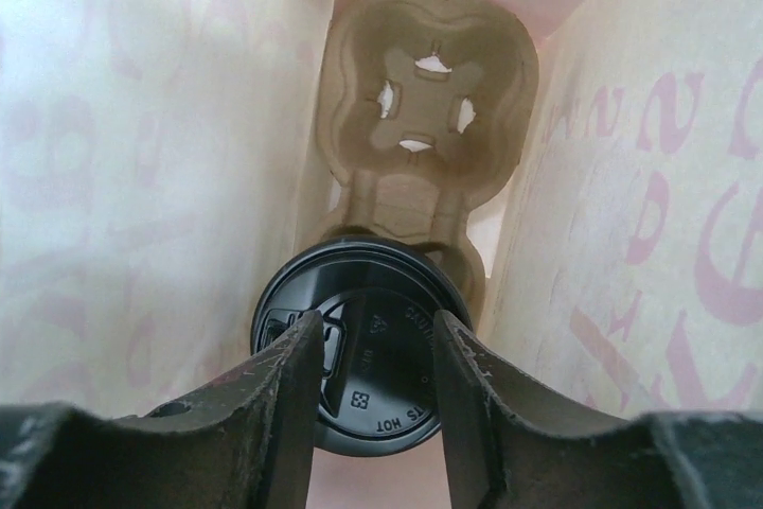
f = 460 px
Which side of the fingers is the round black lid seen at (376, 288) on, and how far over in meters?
left: 0.002 metres
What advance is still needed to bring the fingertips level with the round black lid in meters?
0.027 metres
